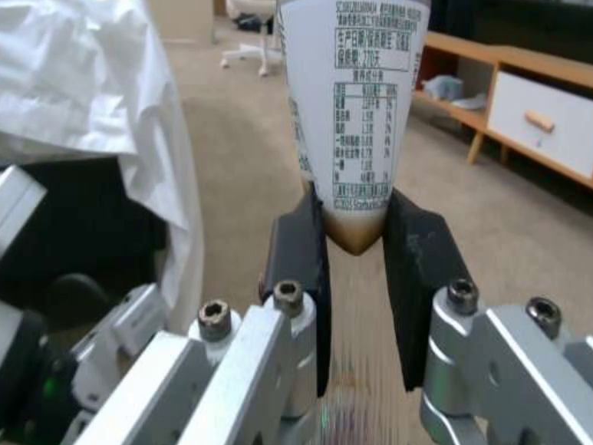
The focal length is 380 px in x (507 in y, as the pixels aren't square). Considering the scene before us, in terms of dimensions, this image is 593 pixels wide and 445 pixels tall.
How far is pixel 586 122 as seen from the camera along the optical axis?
1.199 meters

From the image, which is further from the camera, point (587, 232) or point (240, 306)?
point (587, 232)

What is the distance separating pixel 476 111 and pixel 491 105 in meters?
0.135

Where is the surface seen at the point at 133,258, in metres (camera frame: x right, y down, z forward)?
(-0.302, 0.051, 0.717)

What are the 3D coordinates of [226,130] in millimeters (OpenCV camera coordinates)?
(-341, -341, 1874)

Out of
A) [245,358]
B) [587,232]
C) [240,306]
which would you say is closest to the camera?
[245,358]

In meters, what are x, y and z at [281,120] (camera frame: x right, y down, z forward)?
(-0.074, -0.409, 2.015)

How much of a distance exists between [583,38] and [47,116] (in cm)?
184.0

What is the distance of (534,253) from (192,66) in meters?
2.598

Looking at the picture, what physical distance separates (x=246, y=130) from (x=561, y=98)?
4.408 feet

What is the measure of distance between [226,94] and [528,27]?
1.675 meters

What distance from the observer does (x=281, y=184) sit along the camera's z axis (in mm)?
1438

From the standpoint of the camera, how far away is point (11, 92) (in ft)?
1.822

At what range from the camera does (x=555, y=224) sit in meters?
1.309

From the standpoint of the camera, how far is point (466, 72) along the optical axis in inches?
73.31

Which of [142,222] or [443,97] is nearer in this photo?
[142,222]

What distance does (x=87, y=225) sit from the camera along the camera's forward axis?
665mm

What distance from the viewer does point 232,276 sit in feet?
3.310

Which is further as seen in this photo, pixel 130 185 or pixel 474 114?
pixel 474 114

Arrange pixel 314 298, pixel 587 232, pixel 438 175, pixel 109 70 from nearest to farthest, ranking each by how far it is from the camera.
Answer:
pixel 314 298 < pixel 109 70 < pixel 587 232 < pixel 438 175

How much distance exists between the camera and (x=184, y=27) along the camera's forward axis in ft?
11.921

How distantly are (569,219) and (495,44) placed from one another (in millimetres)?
852

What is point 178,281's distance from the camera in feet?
2.366
